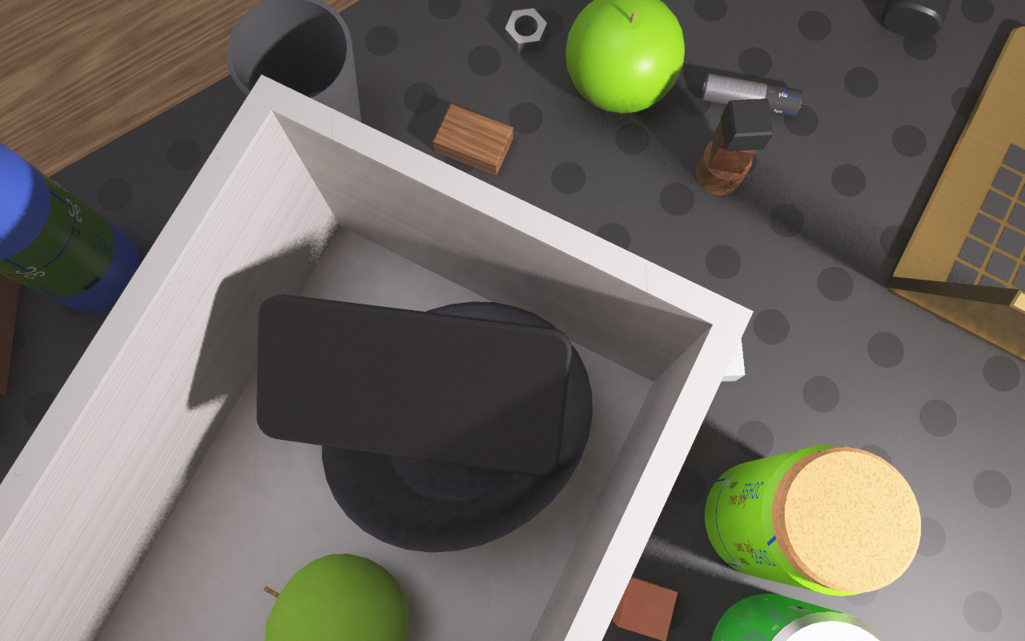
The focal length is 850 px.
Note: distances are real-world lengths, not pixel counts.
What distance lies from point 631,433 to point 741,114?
0.201m

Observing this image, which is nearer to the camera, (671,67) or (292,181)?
(292,181)

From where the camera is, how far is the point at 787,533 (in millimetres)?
383

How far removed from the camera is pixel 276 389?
0.435 m

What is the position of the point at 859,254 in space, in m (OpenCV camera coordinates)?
(0.233, -0.044, 0.569)

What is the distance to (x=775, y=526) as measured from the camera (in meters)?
0.393

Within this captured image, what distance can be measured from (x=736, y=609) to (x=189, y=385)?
33.9cm

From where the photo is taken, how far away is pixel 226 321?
472mm

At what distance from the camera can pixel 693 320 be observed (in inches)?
15.45

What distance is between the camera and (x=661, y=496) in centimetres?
36.7

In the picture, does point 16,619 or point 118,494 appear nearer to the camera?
point 16,619

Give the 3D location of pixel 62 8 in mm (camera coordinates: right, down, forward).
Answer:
(-720, -499, 1357)

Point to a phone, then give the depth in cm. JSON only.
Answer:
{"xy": [412, 383], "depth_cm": 42.4}

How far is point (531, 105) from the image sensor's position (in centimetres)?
59.4

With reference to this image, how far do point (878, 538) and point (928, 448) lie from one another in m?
0.187

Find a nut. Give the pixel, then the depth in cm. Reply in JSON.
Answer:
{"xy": [525, 21], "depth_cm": 60.2}

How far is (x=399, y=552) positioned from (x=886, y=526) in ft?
0.921

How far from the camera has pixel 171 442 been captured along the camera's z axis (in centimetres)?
48.0

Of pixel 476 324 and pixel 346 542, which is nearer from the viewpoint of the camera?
pixel 476 324
